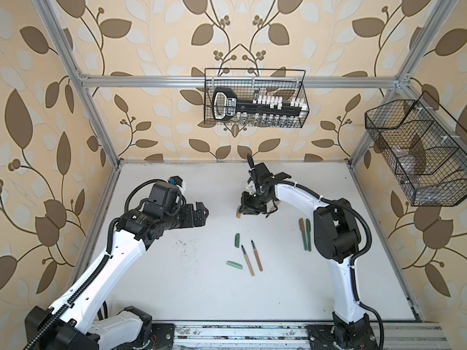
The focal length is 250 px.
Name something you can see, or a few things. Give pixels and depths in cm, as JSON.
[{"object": "side wire basket", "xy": [436, 163], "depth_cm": 74.5}]
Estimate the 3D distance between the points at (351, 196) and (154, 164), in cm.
93.2
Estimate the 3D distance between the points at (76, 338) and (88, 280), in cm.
8.7
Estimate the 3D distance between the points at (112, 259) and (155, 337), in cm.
41.7
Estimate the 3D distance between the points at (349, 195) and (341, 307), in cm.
60.0
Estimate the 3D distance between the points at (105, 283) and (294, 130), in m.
0.987
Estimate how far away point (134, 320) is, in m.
0.628
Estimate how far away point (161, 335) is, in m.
0.753
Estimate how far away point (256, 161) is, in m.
1.266
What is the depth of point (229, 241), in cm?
96.2
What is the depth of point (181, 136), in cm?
117.5
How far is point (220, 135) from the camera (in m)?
1.167
